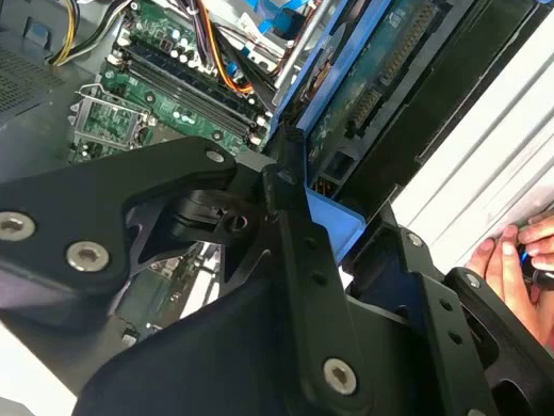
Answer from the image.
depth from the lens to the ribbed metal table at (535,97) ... 39.6cm
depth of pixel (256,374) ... 6.9cm
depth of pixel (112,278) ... 6.9cm
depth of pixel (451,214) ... 47.3cm
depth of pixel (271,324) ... 7.9cm
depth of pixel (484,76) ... 10.7cm
